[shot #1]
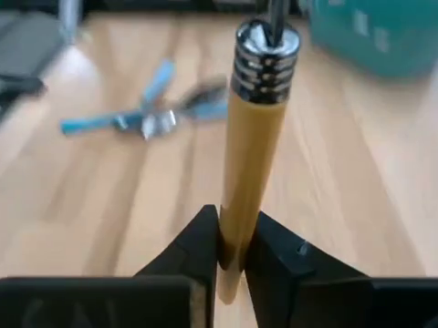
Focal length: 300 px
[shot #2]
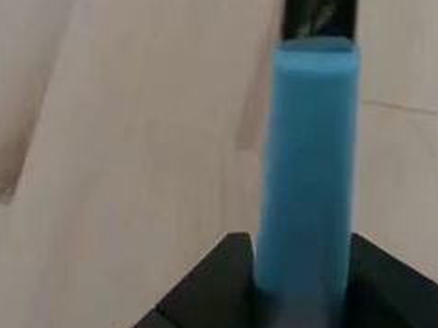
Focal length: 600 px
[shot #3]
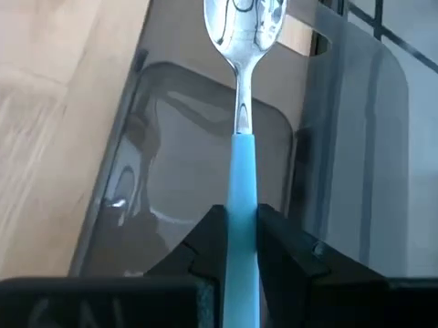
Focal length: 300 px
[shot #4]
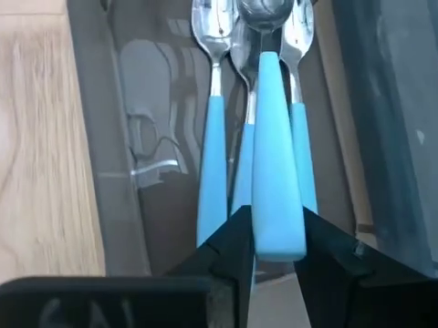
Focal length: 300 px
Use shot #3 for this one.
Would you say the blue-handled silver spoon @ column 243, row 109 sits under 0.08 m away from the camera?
no
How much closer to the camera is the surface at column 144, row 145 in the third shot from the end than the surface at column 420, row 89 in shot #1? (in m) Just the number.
0.22
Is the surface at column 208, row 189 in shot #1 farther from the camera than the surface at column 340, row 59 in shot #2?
yes
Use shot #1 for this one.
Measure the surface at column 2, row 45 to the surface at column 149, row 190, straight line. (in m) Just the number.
2.55
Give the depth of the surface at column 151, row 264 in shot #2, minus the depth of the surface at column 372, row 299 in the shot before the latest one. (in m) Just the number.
0.14
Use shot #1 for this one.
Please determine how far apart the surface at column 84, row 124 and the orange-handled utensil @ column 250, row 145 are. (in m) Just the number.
0.32
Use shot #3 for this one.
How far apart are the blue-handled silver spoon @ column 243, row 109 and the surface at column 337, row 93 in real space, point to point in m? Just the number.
0.17
